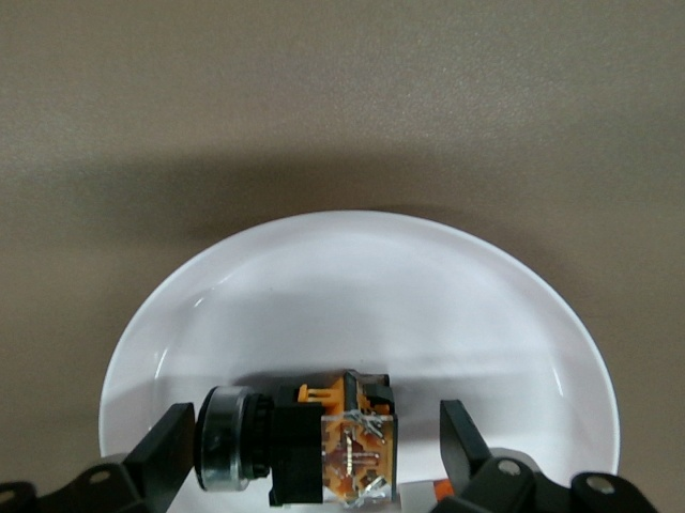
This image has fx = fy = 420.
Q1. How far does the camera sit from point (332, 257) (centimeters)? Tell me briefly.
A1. It's roughly 14.4cm from the lens.

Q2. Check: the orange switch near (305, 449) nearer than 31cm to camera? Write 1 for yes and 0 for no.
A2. 1

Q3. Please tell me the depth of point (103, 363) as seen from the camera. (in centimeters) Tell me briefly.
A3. It's 16.4cm away.

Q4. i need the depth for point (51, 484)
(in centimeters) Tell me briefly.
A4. Roughly 17.9cm.

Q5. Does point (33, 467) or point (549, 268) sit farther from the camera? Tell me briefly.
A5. It would be point (33, 467).

